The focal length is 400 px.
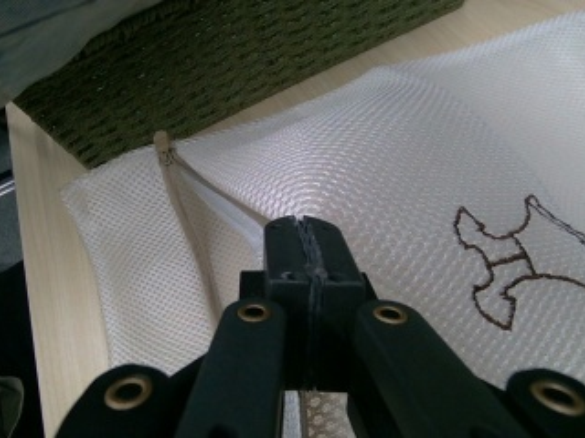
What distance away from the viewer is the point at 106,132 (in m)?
0.313

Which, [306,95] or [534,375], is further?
[306,95]

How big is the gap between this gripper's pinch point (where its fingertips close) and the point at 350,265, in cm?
3.0

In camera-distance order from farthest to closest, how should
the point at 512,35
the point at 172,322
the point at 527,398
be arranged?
the point at 512,35 → the point at 172,322 → the point at 527,398

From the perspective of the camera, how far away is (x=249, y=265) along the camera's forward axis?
28.4cm

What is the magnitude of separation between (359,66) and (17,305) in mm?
435

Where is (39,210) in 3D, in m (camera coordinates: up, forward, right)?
(0.008, 0.347, -0.234)

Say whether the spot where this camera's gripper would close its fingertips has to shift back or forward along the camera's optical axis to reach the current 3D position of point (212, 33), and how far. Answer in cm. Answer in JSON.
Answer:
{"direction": "forward", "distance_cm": 17.3}

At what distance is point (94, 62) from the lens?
0.263 meters

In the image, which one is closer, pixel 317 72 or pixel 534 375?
pixel 534 375

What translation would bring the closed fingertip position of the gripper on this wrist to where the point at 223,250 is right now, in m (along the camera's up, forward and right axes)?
(-0.017, 0.180, -0.051)

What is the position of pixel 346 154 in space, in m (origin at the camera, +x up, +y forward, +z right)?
(0.027, 0.171, 0.022)

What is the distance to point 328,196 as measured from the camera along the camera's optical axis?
0.158m

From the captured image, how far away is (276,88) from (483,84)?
16.6cm

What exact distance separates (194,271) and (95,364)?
0.097 metres

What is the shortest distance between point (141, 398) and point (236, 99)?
0.323m

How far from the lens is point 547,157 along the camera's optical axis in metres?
0.284

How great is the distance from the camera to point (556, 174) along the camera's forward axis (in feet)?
0.911

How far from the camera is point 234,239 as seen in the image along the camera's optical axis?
11.61 inches

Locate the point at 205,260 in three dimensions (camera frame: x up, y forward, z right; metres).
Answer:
(-0.031, 0.293, -0.065)

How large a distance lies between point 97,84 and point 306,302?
270mm

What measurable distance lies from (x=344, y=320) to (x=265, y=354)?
2.4 cm

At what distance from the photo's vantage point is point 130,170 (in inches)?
13.05

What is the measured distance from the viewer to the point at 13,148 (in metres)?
0.385

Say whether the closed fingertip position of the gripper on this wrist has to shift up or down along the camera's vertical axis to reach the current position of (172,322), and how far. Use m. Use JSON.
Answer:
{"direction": "down", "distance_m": 0.068}

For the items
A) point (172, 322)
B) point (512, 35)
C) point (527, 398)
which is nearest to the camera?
point (527, 398)
